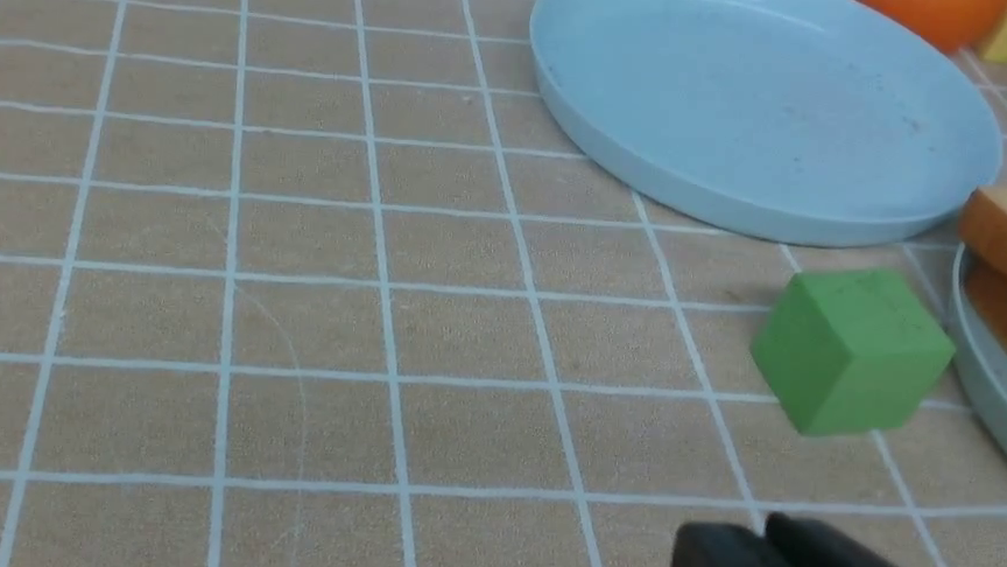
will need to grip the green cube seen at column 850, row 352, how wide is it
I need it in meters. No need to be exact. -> roughly 0.05 m
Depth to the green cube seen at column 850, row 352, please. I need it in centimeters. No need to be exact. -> Close to 28 cm.
